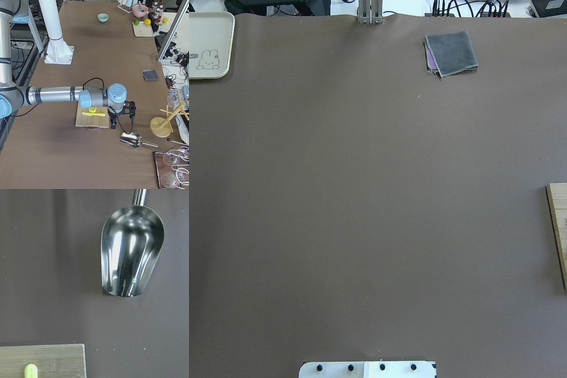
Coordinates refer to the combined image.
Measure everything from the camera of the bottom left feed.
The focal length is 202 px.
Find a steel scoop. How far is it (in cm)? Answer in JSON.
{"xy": [132, 250], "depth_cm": 33.0}
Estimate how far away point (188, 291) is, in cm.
34.2
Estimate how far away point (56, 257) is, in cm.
36.8
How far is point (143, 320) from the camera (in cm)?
34.7
